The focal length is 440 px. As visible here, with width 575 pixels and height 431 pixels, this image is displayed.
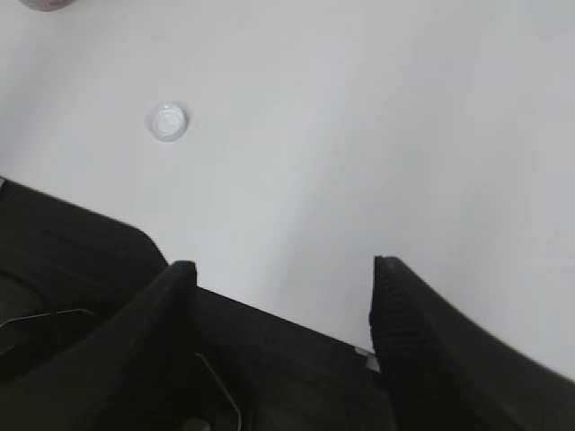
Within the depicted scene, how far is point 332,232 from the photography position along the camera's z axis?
33.2 centimetres

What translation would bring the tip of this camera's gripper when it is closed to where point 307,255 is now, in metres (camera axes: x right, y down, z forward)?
(0.015, 0.016, 0.207)

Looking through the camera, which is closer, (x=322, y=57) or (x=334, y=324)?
(x=334, y=324)

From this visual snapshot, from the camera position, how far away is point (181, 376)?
10.6cm

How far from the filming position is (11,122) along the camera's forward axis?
0.367m

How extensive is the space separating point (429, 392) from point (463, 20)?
1.231ft

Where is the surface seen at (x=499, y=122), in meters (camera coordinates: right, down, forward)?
(0.167, -0.061, 0.353)

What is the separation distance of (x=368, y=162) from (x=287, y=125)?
7.3 cm

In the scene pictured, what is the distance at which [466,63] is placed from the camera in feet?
1.211

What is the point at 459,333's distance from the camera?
0.081 meters

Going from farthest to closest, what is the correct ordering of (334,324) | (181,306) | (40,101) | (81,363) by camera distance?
(40,101), (334,324), (181,306), (81,363)

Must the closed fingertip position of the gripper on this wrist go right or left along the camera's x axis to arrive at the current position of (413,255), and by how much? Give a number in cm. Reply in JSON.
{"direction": "right", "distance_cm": 9.2}

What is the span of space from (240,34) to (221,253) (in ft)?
0.631

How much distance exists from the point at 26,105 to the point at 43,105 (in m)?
0.014

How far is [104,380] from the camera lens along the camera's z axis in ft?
0.223

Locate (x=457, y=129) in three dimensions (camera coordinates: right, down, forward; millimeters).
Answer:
(134, -55, 352)

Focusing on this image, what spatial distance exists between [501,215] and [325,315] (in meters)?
0.151

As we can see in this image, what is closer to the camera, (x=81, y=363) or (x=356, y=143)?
(x=81, y=363)

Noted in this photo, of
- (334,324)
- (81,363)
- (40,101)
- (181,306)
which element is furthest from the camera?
(40,101)

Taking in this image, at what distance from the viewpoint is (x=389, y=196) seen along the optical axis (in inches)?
13.32

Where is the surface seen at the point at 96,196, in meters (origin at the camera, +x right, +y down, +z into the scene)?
(-0.150, -0.002, 0.346)

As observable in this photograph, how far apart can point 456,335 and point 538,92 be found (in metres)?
0.345

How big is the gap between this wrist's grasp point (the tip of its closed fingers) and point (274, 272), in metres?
0.206

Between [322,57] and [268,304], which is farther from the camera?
[322,57]

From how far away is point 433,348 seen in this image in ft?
0.256

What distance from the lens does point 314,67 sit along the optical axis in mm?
374

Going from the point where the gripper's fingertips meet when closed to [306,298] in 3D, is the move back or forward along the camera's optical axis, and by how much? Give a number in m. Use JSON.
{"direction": "forward", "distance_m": 0.197}
